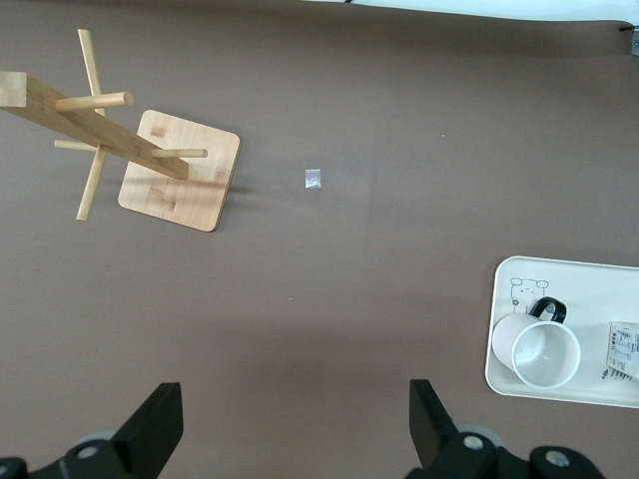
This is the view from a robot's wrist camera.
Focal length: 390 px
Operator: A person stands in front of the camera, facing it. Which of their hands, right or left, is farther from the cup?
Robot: Right.
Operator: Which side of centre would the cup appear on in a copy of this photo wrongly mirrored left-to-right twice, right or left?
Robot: Right.
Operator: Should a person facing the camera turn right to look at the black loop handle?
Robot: No.
